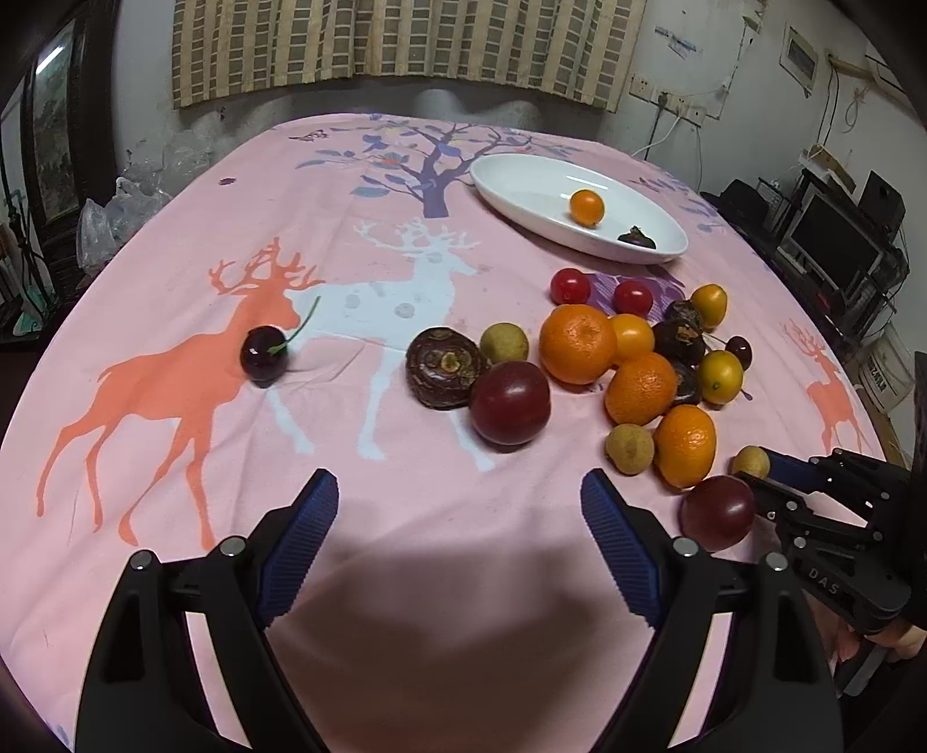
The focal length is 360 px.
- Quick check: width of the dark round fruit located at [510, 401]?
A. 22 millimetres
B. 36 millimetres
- B
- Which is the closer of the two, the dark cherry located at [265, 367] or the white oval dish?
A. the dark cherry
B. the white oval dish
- A
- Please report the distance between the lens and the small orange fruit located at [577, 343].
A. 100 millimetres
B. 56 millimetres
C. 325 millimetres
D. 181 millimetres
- D
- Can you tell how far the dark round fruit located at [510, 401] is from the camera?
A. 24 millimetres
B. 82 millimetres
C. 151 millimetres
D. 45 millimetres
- C
